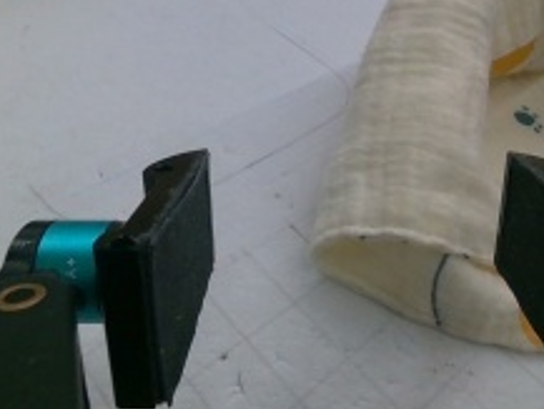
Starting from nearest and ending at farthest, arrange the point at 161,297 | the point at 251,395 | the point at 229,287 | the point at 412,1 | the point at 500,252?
the point at 161,297, the point at 500,252, the point at 251,395, the point at 229,287, the point at 412,1

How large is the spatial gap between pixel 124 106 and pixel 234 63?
60 millimetres

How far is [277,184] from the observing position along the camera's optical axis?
8.25 inches

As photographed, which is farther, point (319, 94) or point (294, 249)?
point (319, 94)

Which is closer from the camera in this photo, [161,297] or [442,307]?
[161,297]

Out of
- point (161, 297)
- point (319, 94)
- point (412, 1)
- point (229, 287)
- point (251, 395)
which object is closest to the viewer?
point (161, 297)

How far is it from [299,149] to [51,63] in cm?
12.2

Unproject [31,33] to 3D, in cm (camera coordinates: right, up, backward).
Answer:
(-11.7, 8.3, -26.5)

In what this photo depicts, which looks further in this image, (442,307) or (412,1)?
(412,1)

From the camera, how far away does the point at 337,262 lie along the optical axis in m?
0.177

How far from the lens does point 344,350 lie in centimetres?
16.5

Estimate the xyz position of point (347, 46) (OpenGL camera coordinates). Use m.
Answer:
(0.040, 0.084, -0.283)

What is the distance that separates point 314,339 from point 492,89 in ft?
0.556

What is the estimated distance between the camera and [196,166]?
0.096 m

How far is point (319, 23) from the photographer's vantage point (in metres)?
0.297

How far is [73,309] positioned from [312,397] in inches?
4.07

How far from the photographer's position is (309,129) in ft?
0.767

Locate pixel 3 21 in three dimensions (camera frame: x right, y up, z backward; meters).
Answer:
(-0.133, 0.091, -0.271)

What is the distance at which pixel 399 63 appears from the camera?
0.190 metres

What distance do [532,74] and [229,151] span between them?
0.171 meters

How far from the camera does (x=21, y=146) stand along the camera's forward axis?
21.2cm

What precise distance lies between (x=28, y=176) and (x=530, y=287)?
17.5cm

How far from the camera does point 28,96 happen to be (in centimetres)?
23.3
